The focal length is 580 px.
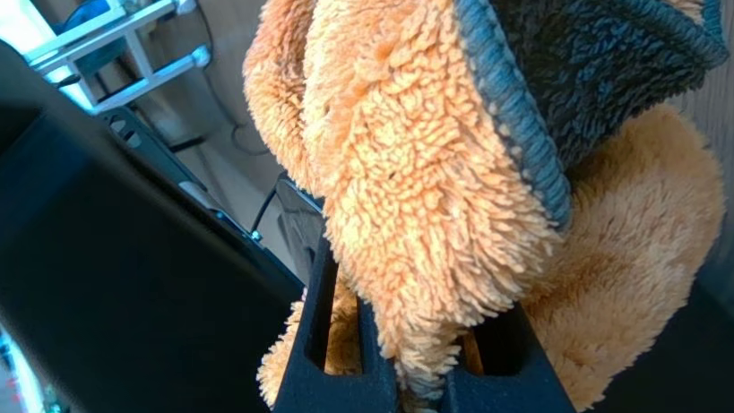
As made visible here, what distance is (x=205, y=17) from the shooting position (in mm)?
1319

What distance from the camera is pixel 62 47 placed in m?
1.193

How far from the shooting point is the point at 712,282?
506 mm

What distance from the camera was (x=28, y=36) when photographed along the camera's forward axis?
132.9 centimetres

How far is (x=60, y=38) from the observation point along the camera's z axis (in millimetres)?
1189

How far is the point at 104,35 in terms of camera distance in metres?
1.230

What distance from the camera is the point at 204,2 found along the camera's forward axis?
1250mm

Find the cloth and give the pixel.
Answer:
(422,160)
